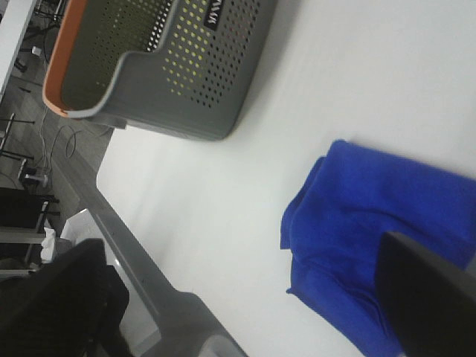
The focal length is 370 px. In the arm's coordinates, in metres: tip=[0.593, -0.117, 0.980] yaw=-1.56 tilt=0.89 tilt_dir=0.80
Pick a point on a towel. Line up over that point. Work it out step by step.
Towel: pixel (361, 193)
Going straight down, the gripper lands at: (429, 254)
Error right in the picture ≈ -0.044 m
Error up in the picture ≈ 0.051 m
Picture right, in the arm's axes = (cos(yaw), sin(yaw)) = (cos(-1.56), sin(-1.56)) = (0.011, -1.000)
Picture up, in the arm's axes = (-sin(yaw), cos(yaw)) = (1.000, 0.011)
Move = error right × picture right + error up × picture up = -0.044 × (0.011, -1.000) + 0.051 × (1.000, 0.011) = (0.051, 0.045) m
Target = tip + move = (0.593, -0.117) + (0.051, 0.045) = (0.644, -0.072) m
Length of the move = √(0.051² + 0.045²) = 0.068 m
Lined up to begin with (within 0.02 m)? 0.068 ≥ 0.02, so no
